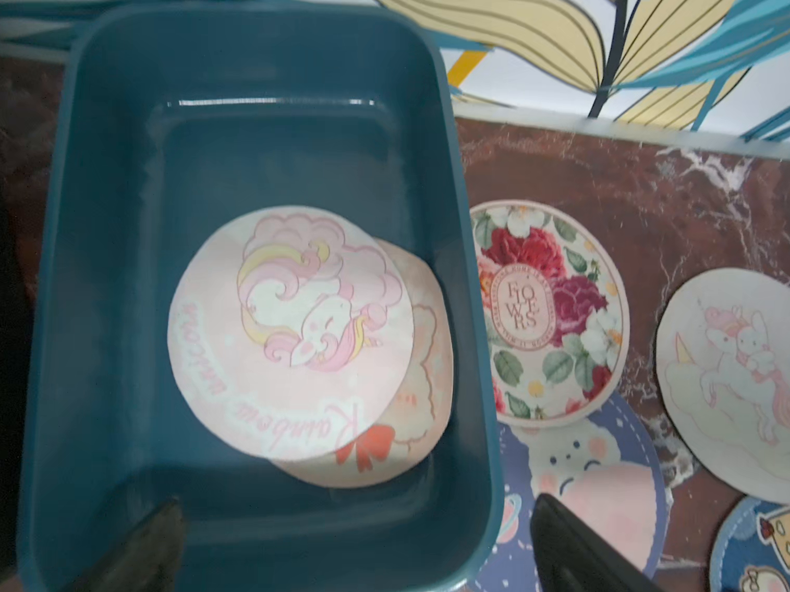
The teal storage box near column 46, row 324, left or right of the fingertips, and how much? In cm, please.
16.9 cm to the left
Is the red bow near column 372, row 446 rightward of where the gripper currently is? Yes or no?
yes
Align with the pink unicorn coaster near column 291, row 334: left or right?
left
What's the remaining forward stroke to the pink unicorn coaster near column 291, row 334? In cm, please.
16.3 cm
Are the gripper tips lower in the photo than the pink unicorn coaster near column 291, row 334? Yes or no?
yes
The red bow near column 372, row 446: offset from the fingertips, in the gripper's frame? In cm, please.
1.1 cm to the right, 10.8 cm down, 12.2 cm forward
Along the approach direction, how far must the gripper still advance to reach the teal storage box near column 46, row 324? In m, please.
0.105 m
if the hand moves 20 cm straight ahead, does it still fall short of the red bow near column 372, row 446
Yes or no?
no
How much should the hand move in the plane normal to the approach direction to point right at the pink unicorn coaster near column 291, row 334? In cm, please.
4.8 cm to the left, 4.5 cm down
